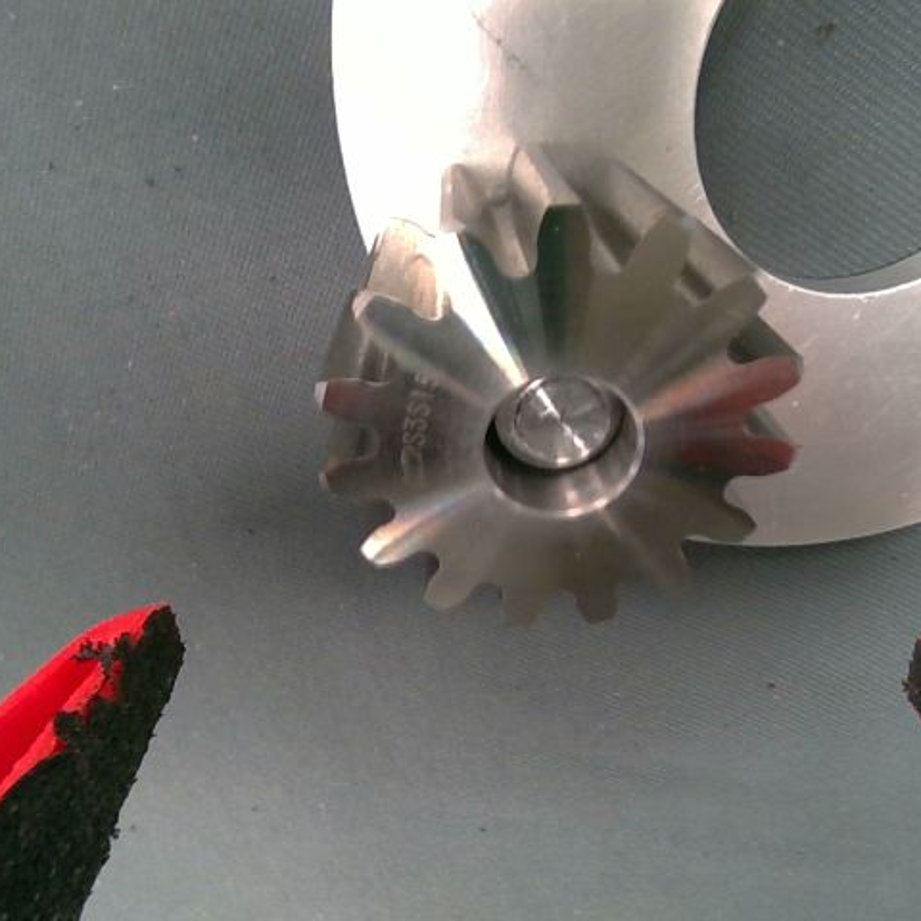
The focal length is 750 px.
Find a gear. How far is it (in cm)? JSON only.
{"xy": [549, 378], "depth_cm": 7.5}
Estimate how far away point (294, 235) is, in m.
0.104
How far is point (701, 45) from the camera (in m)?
0.088
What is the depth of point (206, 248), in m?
0.104
